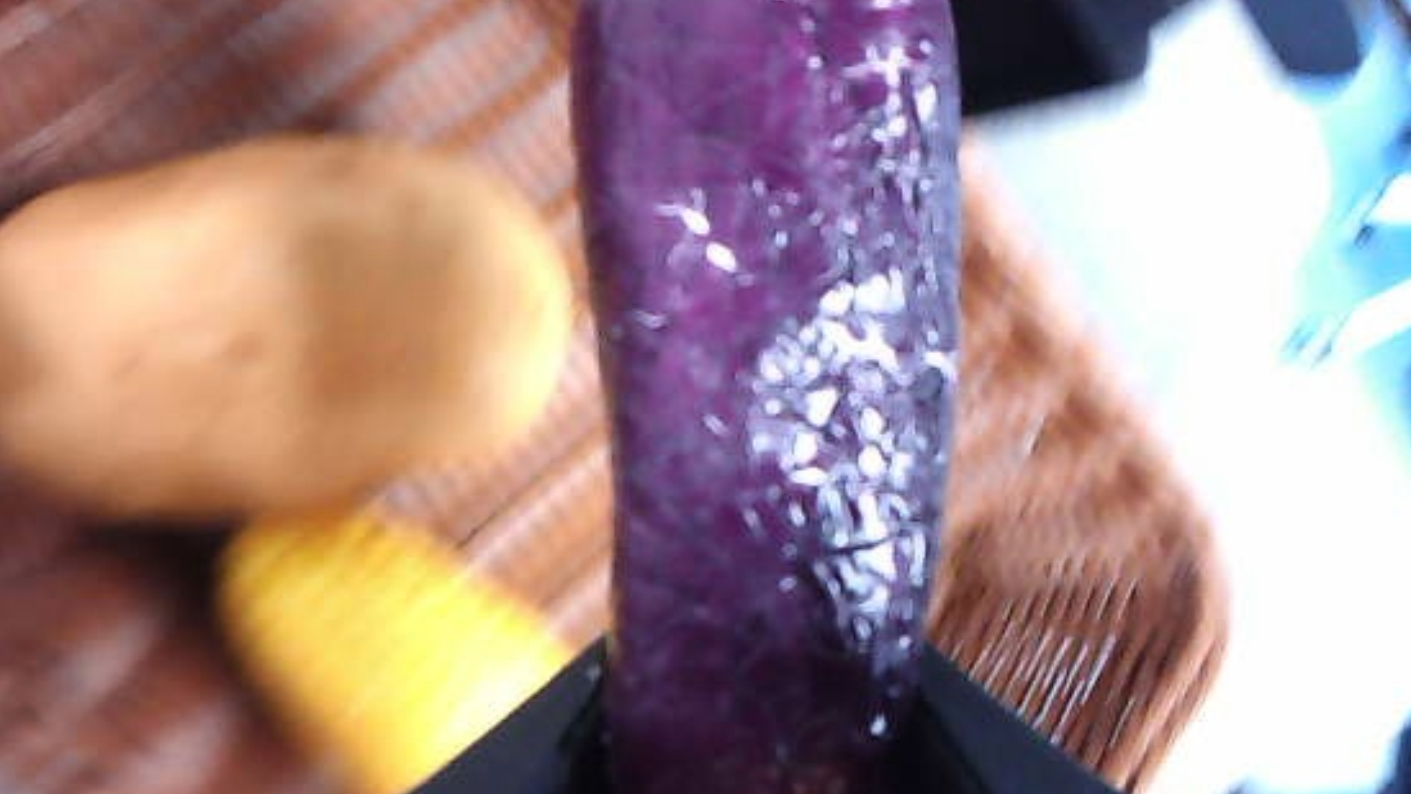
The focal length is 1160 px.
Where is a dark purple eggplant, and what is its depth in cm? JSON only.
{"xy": [774, 307], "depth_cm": 8.4}
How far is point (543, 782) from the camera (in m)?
0.092
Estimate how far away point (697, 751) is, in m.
0.092
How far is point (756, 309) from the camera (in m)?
0.084
